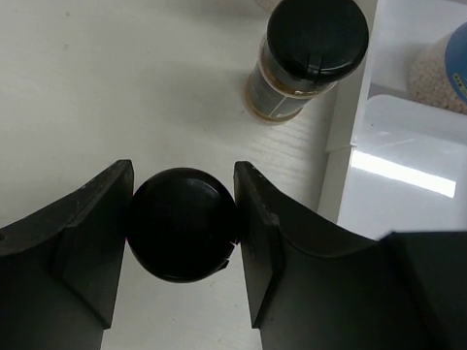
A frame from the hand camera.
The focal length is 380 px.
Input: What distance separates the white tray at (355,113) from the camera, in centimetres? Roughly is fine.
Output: I'd say 21 cm.
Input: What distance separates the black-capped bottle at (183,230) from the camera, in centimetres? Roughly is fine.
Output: I'd say 13 cm.
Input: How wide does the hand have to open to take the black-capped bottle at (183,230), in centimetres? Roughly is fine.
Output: 4 cm or so.
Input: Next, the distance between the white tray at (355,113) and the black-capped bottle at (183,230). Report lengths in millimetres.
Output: The distance is about 129 mm.
